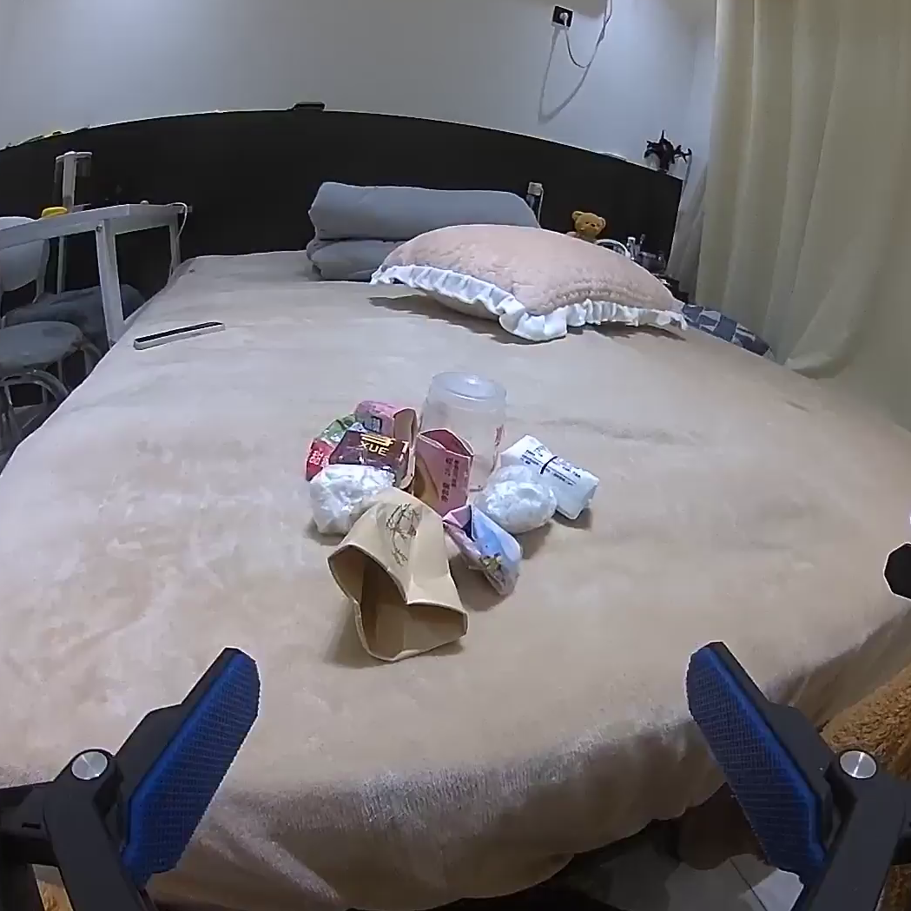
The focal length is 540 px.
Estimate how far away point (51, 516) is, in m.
0.303
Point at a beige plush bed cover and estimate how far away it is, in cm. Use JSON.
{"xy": [142, 535], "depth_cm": 30.2}
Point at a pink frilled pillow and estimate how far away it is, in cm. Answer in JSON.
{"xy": [538, 285], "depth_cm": 83.5}
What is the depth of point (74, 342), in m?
1.044
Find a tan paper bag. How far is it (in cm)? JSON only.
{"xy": [388, 567], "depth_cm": 24.8}
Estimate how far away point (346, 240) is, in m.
1.344
